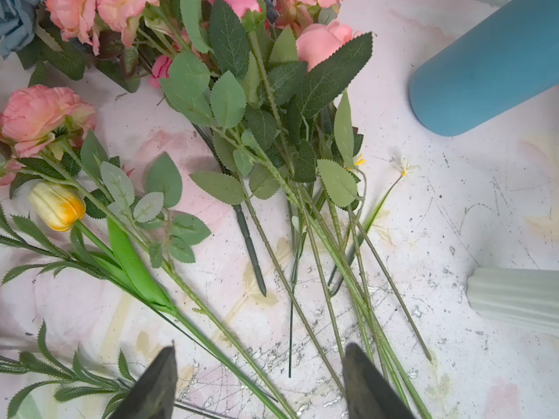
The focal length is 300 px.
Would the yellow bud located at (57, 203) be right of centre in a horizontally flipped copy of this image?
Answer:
yes
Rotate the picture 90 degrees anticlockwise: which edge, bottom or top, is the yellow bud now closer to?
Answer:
bottom
